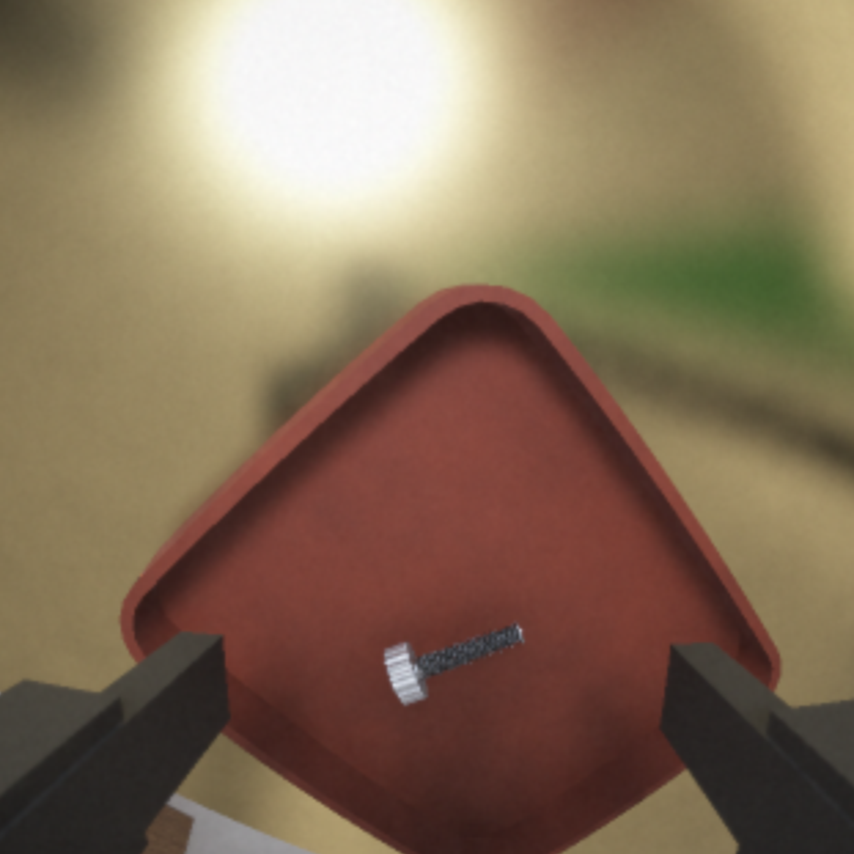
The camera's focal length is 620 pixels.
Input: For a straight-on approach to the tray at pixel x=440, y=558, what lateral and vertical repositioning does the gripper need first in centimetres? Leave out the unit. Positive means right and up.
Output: (-0.3, +1.1)
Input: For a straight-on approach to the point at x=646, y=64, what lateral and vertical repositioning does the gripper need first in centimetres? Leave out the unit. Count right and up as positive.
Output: (+7.5, +20.1)
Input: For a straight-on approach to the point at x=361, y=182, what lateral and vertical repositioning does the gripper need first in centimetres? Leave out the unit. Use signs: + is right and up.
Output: (-3.0, +14.6)
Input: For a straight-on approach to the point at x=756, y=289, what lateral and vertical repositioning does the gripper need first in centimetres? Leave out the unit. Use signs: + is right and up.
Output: (+12.5, +12.0)
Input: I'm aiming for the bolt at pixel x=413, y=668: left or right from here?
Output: left
